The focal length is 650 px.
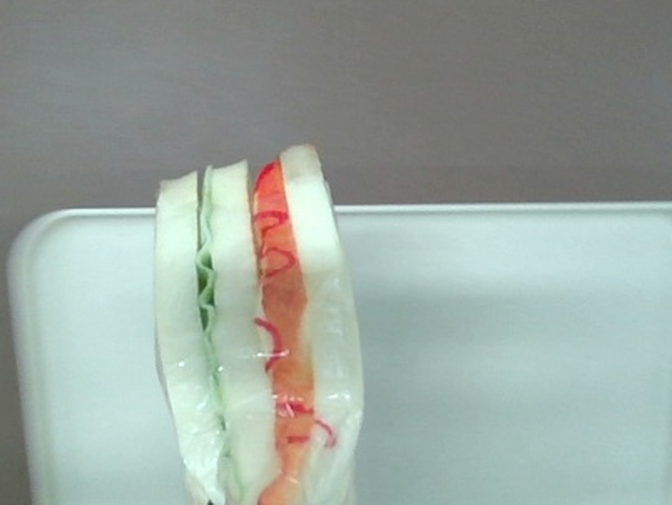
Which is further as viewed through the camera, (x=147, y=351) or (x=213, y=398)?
(x=147, y=351)

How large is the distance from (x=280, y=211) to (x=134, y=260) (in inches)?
8.24

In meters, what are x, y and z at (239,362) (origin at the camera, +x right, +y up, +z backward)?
(-0.020, -0.023, -0.134)

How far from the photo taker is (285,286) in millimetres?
142

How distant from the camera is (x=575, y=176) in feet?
1.178

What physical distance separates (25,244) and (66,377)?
0.073 m

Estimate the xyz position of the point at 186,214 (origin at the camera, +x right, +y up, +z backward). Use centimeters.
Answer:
(-3.6, 0.9, -15.7)

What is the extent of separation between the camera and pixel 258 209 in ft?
0.506

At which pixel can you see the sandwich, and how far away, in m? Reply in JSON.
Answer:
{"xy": [259, 393], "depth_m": 0.132}

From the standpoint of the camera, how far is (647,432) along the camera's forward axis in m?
0.376

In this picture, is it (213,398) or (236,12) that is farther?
(236,12)

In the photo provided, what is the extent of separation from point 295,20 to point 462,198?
12.5 cm

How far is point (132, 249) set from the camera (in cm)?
34.0

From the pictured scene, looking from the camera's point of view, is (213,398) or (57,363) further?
(57,363)

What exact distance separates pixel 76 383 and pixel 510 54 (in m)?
0.290

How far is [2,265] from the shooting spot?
0.337 metres

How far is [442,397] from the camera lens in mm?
363

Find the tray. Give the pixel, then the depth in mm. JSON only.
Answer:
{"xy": [565, 393], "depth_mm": 369}

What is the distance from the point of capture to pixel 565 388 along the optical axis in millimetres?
369
